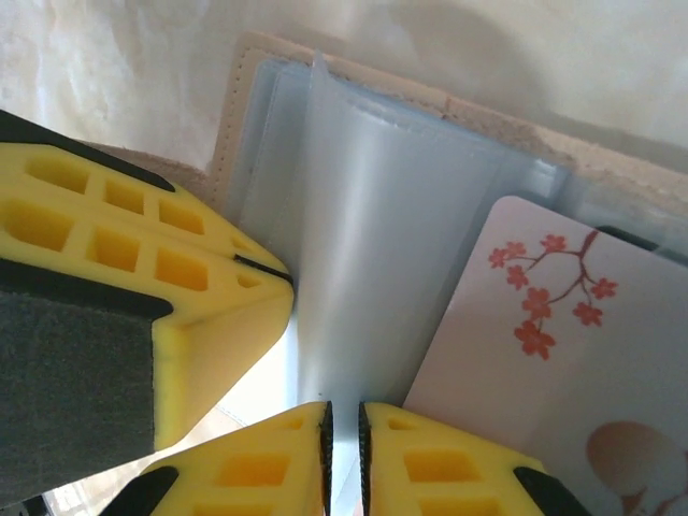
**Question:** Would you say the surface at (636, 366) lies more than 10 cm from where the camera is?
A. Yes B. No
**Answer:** B. No

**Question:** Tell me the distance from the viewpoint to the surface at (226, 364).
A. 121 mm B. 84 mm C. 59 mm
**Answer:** B. 84 mm

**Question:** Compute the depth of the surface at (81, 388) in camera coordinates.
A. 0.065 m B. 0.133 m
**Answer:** A. 0.065 m

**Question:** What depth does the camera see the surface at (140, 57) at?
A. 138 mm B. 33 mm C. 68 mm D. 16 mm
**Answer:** A. 138 mm

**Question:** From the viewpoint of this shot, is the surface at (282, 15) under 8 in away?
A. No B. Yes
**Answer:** B. Yes

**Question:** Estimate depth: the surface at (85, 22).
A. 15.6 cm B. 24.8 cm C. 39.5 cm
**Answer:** A. 15.6 cm

